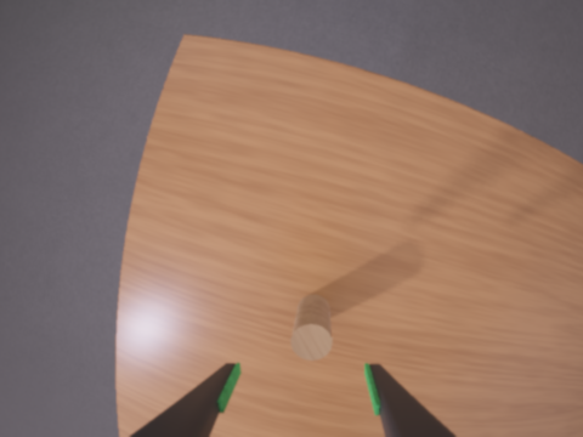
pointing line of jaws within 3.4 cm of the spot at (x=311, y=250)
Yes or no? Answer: no
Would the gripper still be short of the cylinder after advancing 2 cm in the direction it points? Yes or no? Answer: yes
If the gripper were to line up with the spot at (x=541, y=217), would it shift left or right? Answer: right
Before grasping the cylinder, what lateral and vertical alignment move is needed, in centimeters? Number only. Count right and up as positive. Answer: (0.5, 0.8)
